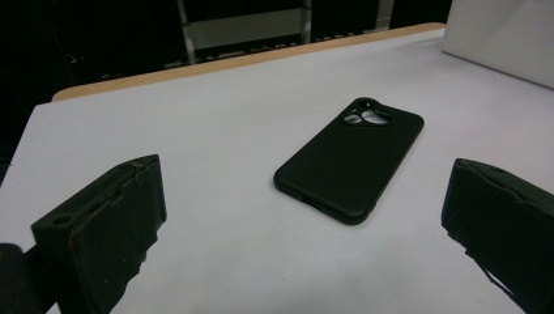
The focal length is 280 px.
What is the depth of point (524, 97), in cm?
33.0
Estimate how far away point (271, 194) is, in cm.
21.7
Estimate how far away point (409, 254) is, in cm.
17.4
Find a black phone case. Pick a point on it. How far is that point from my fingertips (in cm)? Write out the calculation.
Where the fingertips would meet: pixel (302, 173), depth ≈ 11.2 cm
Black phone case: pixel (335, 174), depth ≈ 21.8 cm
Forward = object depth - fingertip depth = 21.8 - 11.2 = 10.6 cm
Right of the fingertips ≈ 3.5 cm
Down from the fingertips ≈ 0.7 cm
Straight-line distance = √(forward² + right² + down²) = √(10.6² + 3.5² + 0.7²) = 11.2 cm
